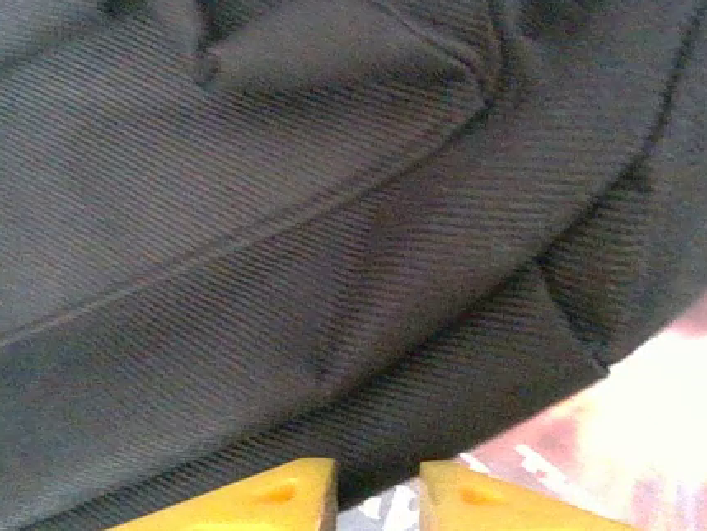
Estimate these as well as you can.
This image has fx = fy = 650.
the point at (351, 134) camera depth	130 mm
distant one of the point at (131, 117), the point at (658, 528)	the point at (658, 528)
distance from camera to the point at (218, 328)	133 mm
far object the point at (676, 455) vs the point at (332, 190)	the point at (676, 455)
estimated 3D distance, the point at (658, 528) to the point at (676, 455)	22 mm
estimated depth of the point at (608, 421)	174 mm
